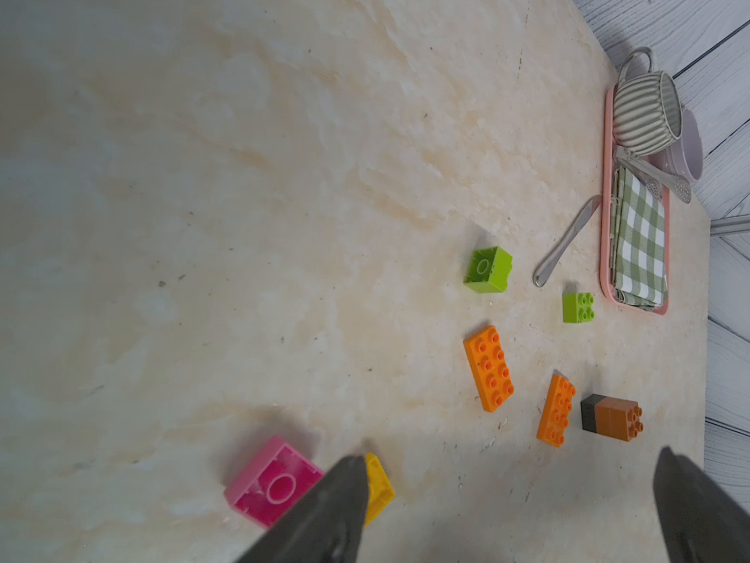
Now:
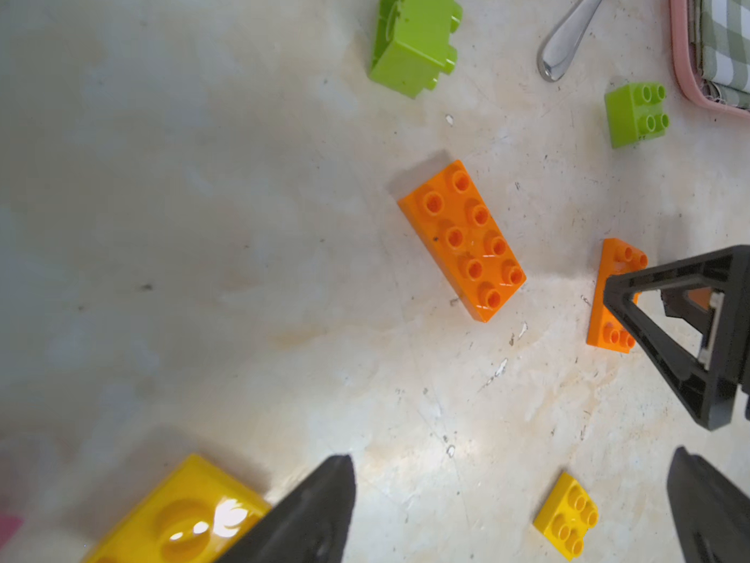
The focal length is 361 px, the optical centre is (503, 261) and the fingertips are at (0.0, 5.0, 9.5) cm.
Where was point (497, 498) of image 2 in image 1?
[476, 526]
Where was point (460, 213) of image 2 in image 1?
[492, 353]
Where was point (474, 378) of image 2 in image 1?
[478, 445]
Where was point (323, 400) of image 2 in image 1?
[414, 440]
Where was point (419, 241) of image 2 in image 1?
[468, 363]
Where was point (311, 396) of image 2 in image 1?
[411, 436]
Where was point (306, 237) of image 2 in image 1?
[426, 355]
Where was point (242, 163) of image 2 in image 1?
[412, 319]
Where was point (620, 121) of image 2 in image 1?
[569, 310]
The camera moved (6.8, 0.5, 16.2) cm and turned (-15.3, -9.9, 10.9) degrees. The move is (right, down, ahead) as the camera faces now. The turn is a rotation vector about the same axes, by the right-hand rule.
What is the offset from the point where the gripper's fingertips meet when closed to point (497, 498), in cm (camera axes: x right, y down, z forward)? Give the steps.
In image 1: (476, 526)
Lens distortion: small, but non-square pixels can throw off triangulation
Depth by eye ≈ 18.3 cm
Right of the camera ≈ -0.4 cm
Down from the camera ≈ 11.2 cm
Offset = (right, down, depth) − fingertips = (-0.4, 11.2, 18.3) − (0.0, 5.0, 9.5) = (-0.4, 6.2, 8.8) cm
Between the fingers? no
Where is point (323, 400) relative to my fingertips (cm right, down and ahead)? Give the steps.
In image 1: (414, 440)
Lens distortion: small
Without the rotation = (414, 440) rotated by (15.3, 9.9, -10.9) degrees = (506, 336)
Shift in x = 506 − 323 = 183 px
Pixels from centre = 506 − 503 = 3 px
Depth = (focal length × move right − pixels from centre × move ahead) / shift = (361 × 6.8 − 3 × 16.2) / 183 = (2454.8 − 48.6) / 183 = 2406.2 / 183 = 13.1 cm
Right of the camera ≈ -6.6 cm
Down from the camera ≈ 4.7 cm
Offset = (right, down, depth) − fingertips = (-6.6, 4.7, 13.1) − (0.0, 5.0, 9.5) = (-6.6, -0.3, 3.6) cm
Between the fingers? no
